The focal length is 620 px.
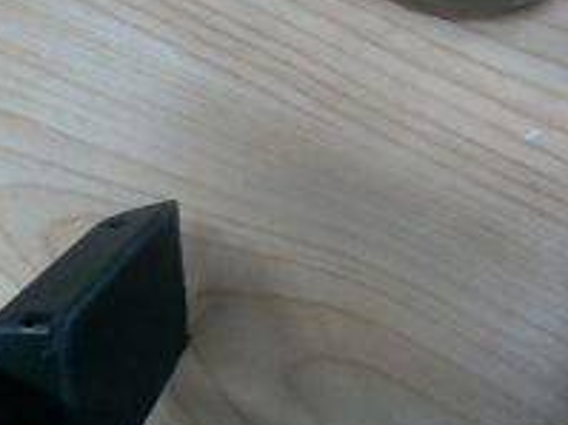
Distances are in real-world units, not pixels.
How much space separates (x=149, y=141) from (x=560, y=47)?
0.087m

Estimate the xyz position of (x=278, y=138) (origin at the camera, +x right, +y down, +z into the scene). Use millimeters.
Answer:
(-1, -14, 122)

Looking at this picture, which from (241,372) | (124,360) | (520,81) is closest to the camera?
(124,360)

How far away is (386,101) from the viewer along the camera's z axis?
123mm

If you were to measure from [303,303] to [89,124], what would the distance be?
58 mm

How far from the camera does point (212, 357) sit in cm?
10.3

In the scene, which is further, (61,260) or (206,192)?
(206,192)

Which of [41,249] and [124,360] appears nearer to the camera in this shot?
[124,360]

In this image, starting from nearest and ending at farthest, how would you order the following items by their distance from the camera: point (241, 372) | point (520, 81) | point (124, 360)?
point (124, 360) → point (241, 372) → point (520, 81)

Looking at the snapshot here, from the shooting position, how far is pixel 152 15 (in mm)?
141

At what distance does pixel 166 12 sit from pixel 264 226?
0.059 metres

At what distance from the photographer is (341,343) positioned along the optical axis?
0.332 ft

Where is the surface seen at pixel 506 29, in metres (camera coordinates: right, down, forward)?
(0.048, -0.039, 0.129)

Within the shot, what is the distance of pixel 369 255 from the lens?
0.108 metres

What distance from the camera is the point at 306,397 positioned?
9.8cm

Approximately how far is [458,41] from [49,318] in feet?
0.329

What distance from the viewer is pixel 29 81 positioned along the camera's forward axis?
0.135 m

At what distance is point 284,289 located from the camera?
0.350ft

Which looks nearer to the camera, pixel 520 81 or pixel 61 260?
pixel 61 260

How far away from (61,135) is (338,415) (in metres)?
0.076

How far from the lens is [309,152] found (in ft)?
0.391

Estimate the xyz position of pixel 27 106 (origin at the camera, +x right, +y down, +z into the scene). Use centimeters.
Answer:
(-5.1, -2.1, 13.2)

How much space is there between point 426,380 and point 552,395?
0.020 m
